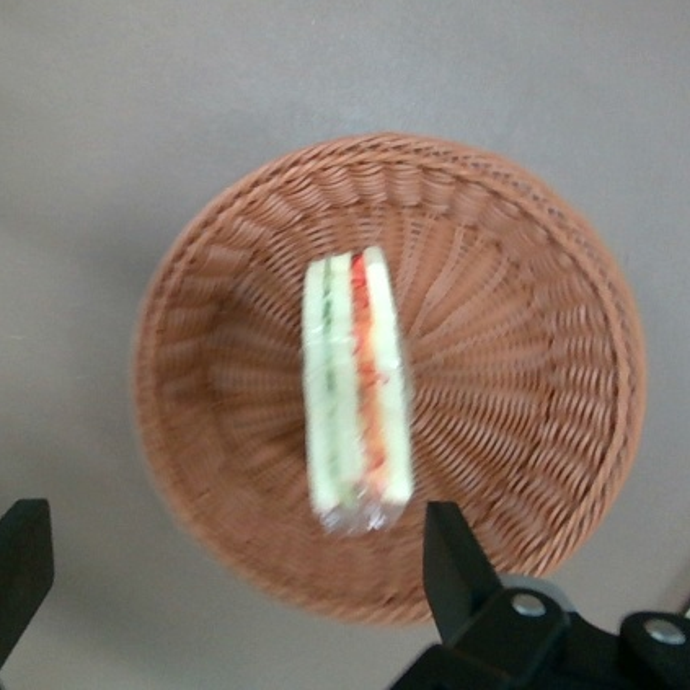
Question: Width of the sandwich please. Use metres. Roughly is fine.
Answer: 0.05m.

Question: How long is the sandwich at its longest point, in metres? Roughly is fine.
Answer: 0.15m.

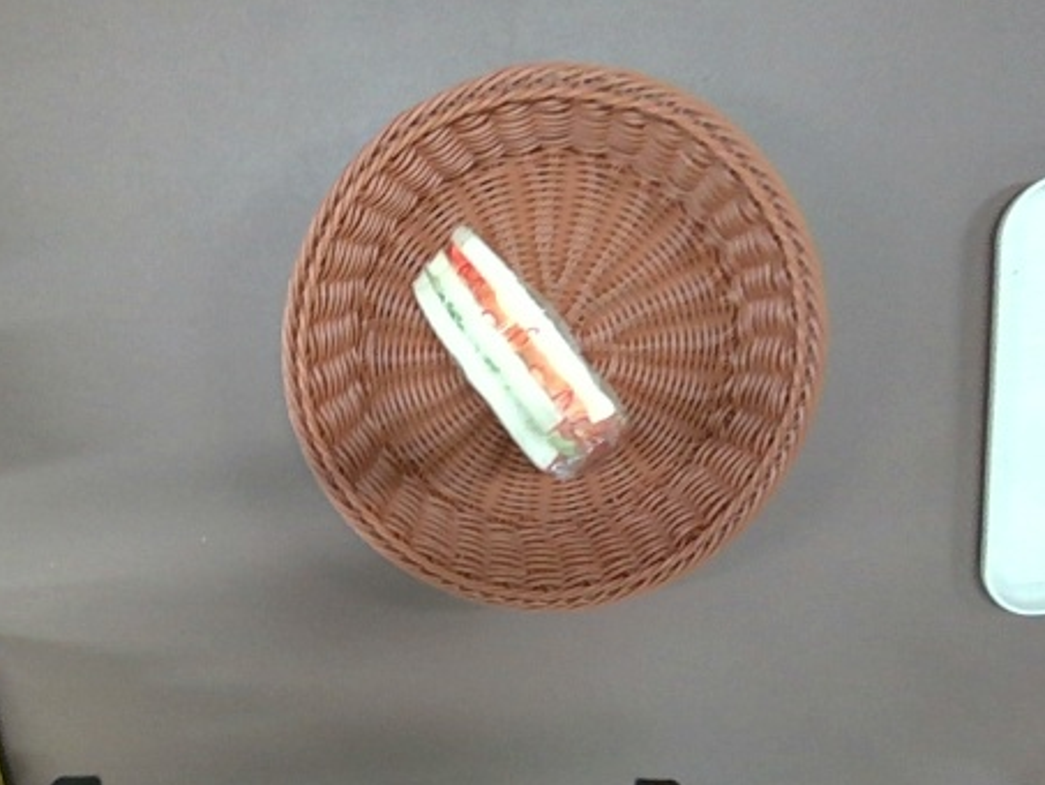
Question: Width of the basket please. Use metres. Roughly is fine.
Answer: 0.29m.

